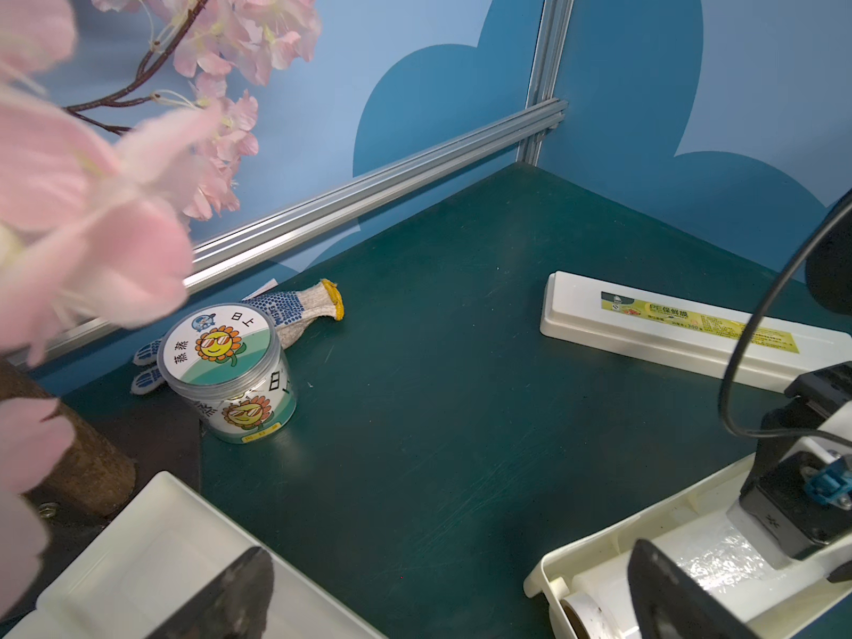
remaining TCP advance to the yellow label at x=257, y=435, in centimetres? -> 18.0 centimetres
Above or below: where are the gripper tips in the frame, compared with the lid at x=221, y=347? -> below
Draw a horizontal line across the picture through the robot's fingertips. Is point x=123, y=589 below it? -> yes
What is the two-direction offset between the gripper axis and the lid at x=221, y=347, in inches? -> 6.7 inches left, 1.4 inches down
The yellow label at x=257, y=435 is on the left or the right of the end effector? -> left
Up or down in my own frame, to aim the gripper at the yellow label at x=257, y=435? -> down
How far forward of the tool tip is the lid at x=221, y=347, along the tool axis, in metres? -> 0.175 metres
